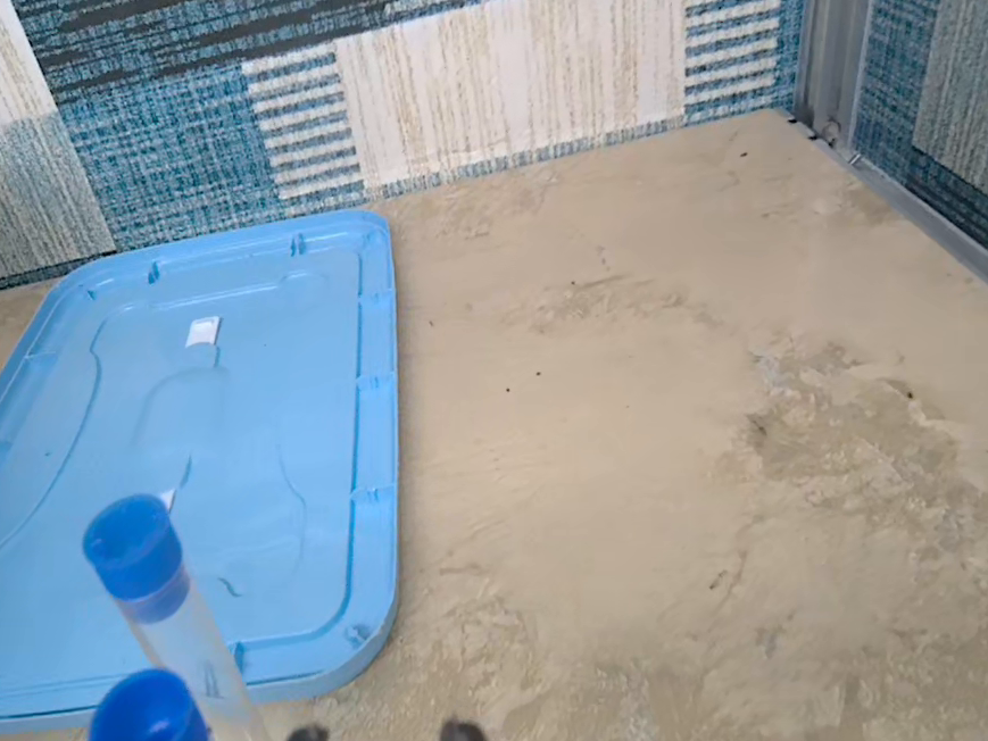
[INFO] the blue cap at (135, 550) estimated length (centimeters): 2.2
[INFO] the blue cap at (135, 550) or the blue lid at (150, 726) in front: blue lid
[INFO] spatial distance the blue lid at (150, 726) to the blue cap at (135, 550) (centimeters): 3.3
